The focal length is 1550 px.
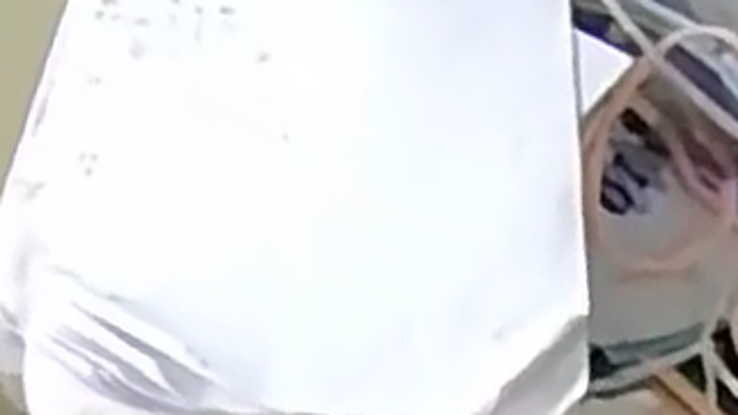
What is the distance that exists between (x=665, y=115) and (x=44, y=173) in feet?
0.927

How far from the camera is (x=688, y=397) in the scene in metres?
0.612

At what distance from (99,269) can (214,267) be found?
39 mm

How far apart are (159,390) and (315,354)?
52mm

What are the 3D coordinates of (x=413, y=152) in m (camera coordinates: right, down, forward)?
(0.016, -0.020, 0.570)

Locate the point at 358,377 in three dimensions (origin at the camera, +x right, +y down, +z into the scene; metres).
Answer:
(-0.003, 0.056, 0.510)

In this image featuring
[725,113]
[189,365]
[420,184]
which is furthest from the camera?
[725,113]

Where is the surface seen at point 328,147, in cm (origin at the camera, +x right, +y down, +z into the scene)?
(-1.5, -2.2, 57.1)

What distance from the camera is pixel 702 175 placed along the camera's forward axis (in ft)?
2.190

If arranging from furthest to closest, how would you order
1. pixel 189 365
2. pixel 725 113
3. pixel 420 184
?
pixel 725 113, pixel 420 184, pixel 189 365

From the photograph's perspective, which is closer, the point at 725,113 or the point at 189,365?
the point at 189,365

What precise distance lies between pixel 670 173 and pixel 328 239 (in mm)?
188

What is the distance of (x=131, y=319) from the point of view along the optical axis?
0.517 meters

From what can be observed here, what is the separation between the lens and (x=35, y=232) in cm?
55.0

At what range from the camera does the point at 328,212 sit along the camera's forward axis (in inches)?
21.87

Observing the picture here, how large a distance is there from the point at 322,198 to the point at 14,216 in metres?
0.109

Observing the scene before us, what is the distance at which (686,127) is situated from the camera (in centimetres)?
69.3

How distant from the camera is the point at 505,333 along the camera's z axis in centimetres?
51.9

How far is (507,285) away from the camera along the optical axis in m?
0.533

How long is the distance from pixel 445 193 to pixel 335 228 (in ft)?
0.139

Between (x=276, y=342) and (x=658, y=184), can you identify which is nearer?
(x=276, y=342)

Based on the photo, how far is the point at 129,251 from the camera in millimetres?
538
